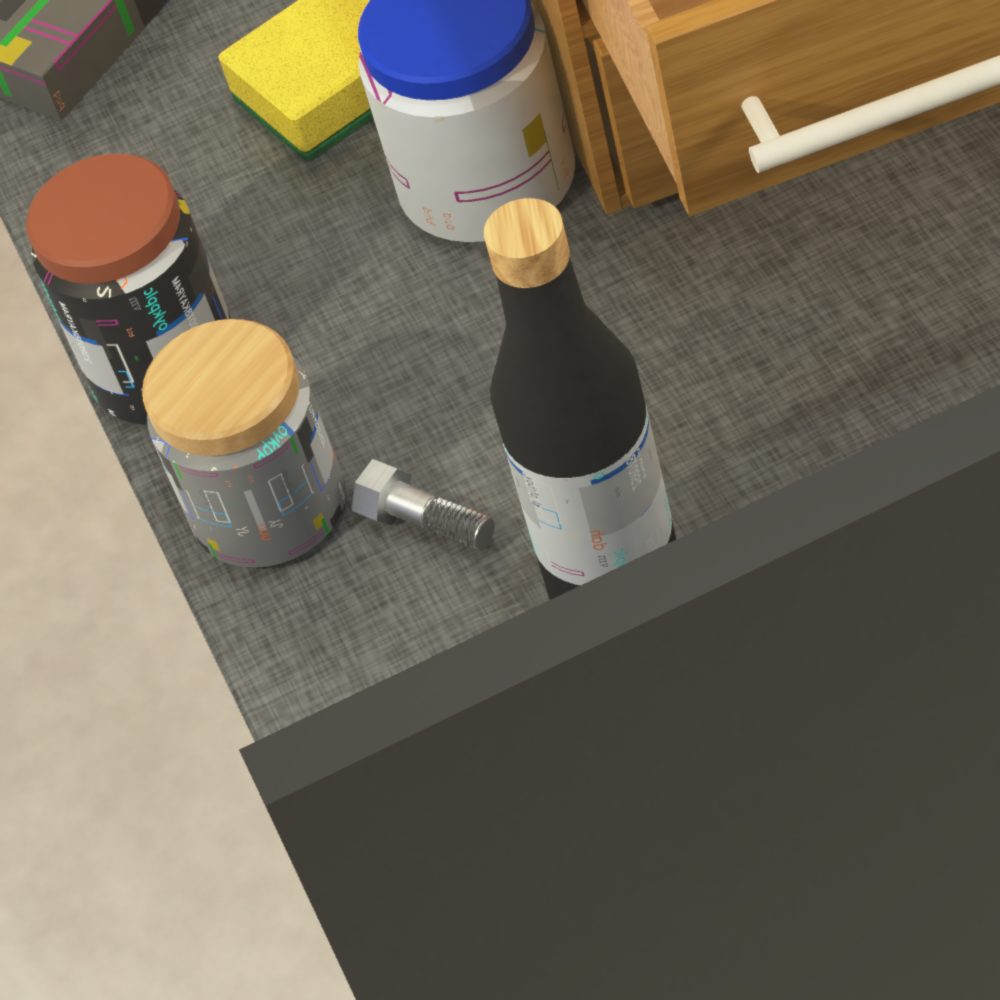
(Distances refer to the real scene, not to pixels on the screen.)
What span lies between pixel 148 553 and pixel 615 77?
1217mm

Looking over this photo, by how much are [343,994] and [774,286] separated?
97.4 cm

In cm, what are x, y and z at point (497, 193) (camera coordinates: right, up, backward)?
(-0.1, 14.4, -140.9)

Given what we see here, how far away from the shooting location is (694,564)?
80.1 centimetres

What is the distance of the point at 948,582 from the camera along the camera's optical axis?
84.0 centimetres

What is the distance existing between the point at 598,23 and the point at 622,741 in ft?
1.88

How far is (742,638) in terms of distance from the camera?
81.7 cm

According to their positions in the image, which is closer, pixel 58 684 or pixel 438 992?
pixel 438 992

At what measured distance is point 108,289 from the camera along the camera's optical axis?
1.33 metres

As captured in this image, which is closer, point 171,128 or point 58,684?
point 171,128

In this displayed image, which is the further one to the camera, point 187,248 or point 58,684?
point 58,684

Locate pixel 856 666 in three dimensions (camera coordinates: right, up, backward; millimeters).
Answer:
(101, -47, -850)

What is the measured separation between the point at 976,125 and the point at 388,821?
2.370 feet

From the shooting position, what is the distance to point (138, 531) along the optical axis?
2.52 meters

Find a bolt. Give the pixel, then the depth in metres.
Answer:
[416,506], 1.326 metres

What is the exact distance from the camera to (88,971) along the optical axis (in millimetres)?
2264

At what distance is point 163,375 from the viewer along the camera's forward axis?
129.5 cm

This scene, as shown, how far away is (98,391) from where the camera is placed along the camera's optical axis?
1398 millimetres
